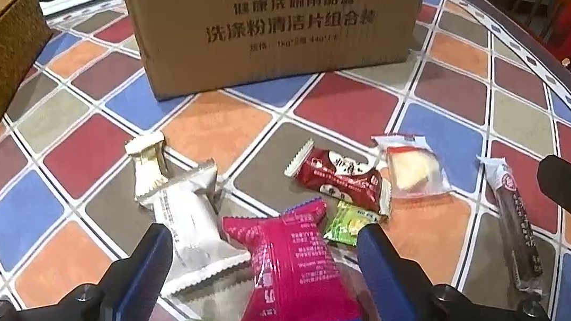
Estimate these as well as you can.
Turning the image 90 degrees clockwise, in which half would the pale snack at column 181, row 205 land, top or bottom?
Top
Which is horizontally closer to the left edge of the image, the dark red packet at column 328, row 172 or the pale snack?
The pale snack
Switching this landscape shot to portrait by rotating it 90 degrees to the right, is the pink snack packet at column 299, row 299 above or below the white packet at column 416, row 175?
Above
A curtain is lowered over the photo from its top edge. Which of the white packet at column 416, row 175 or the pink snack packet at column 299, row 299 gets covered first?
The white packet
